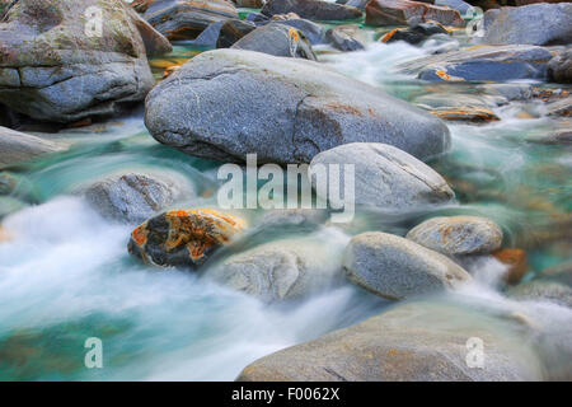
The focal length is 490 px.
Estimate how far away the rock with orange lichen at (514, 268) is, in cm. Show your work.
Edge pixels: (501, 248), (518, 282)
Actual span ≈ 28.5 cm
Span in the image = sqrt((518 - 501)^2 + (282 - 248)^2) = 38 px
Distance = focal length * actual span / span in the image = 490 * 28.5 / 38 = 367.5 cm
